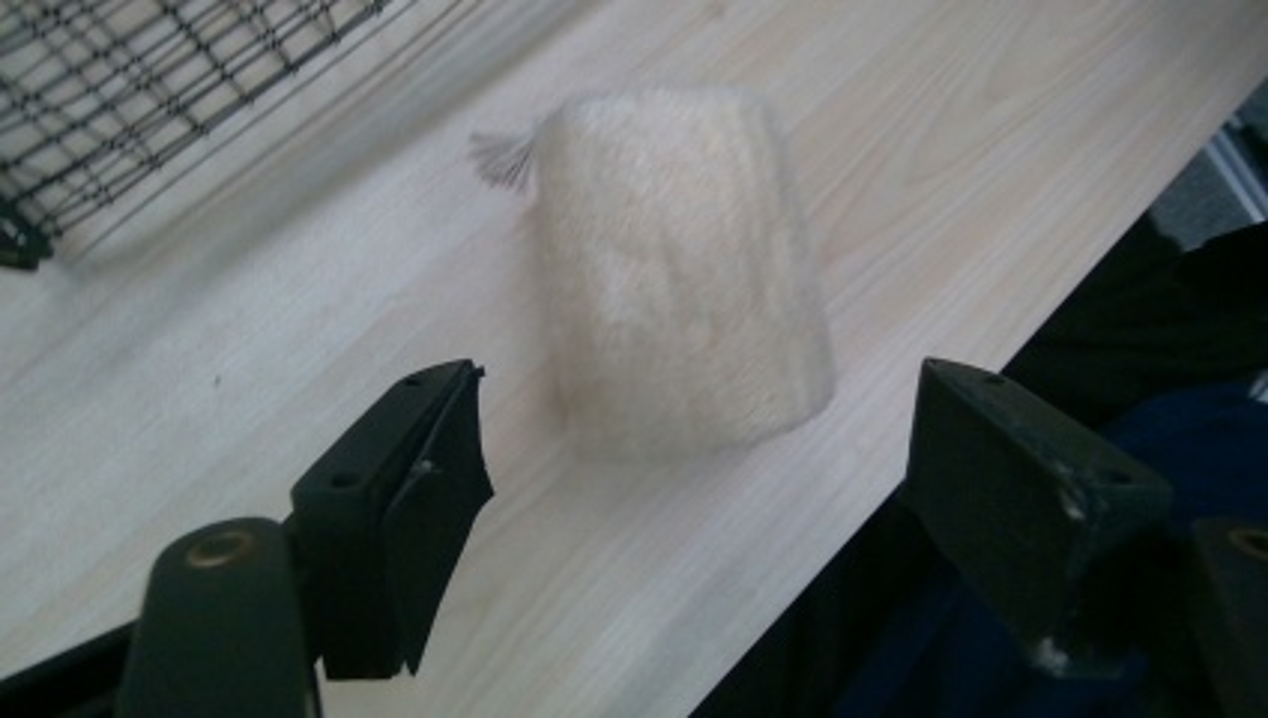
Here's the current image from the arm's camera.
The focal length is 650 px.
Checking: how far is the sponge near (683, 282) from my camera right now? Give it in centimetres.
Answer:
~13.1 cm
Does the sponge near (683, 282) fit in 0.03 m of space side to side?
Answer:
nope
